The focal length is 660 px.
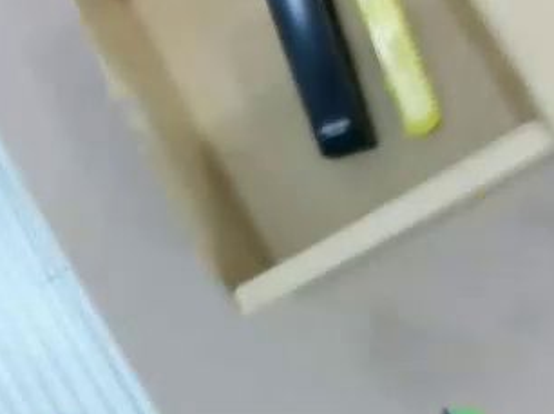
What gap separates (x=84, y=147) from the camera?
0.45m

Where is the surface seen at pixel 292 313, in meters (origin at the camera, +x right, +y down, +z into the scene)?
(0.010, 0.068, 0.415)

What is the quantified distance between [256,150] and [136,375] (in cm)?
18.0

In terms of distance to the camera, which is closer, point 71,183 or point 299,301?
point 299,301

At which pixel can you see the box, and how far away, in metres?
[399,223], 0.307 metres

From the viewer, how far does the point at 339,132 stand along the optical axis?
1.184ft

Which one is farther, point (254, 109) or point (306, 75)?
point (254, 109)

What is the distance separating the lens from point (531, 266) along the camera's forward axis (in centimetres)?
37.1

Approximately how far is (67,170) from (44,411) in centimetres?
31.5

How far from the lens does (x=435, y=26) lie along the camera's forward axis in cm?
37.6

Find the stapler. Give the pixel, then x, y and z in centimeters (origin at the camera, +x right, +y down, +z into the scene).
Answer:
(317,60), at (2.2, -7.9, 35.0)

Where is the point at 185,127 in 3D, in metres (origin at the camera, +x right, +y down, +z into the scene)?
(-0.057, -0.050, 0.405)

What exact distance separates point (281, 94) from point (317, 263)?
5.18 inches

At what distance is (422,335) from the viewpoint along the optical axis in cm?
39.2

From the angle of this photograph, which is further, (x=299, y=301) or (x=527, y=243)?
(x=299, y=301)

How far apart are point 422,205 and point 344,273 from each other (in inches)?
4.44

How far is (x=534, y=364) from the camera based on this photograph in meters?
0.37

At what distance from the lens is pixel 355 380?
40.6cm

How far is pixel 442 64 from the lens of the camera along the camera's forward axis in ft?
1.24
